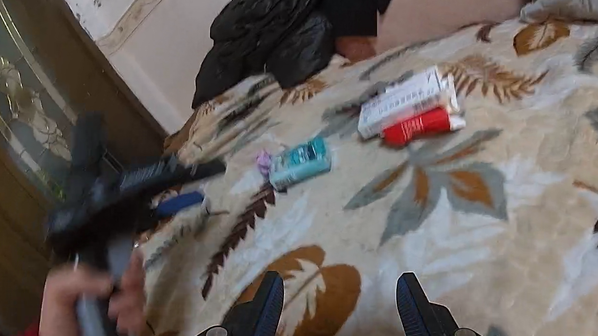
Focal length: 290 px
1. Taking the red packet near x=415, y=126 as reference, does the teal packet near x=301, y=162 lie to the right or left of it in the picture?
left
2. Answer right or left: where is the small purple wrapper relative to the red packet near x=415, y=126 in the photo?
left
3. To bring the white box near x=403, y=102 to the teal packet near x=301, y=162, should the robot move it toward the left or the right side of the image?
left
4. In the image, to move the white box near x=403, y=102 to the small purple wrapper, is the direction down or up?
down
